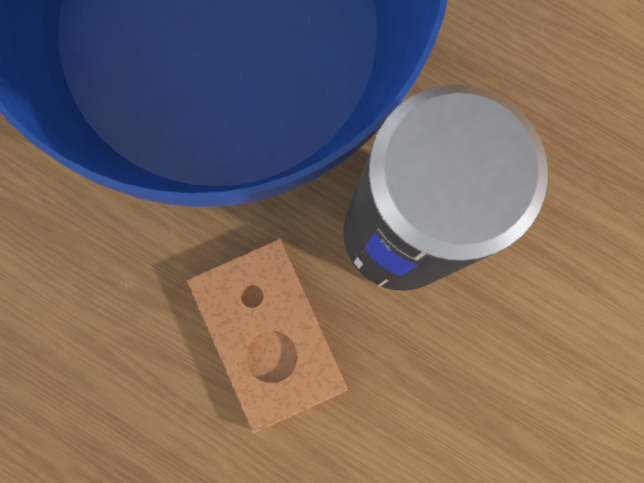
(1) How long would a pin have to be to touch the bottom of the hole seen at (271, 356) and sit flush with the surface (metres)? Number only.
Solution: 0.004
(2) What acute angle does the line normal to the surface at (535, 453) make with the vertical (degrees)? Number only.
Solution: 0
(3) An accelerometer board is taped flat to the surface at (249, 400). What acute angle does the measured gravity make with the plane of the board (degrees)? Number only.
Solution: 90
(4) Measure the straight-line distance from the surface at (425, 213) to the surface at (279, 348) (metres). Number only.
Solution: 0.142
